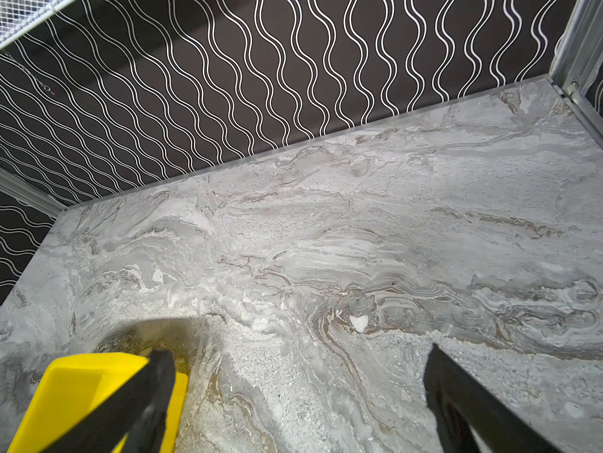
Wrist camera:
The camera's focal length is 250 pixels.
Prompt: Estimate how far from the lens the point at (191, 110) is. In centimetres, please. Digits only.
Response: 48.4

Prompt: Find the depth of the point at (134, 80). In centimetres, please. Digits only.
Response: 44.6

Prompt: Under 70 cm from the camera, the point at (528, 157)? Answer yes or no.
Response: yes

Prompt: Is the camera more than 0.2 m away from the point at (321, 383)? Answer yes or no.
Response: yes

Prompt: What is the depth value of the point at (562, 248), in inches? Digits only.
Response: 10.2

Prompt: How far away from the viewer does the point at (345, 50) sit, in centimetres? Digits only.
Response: 38.4

